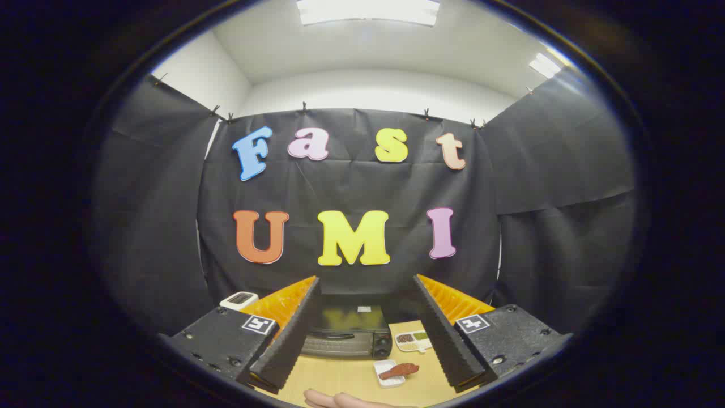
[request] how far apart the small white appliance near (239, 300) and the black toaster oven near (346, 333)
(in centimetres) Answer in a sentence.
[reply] Taking depth into account, the small white appliance near (239, 300) and the black toaster oven near (346, 333) are 55.3 centimeters apart.
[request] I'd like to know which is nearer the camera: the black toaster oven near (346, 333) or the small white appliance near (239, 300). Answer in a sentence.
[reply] Of the small white appliance near (239, 300) and the black toaster oven near (346, 333), the one nearer the lens is the black toaster oven.
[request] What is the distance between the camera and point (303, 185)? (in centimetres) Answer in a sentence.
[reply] In camera coordinates, point (303, 185) has a depth of 88.4 centimeters.
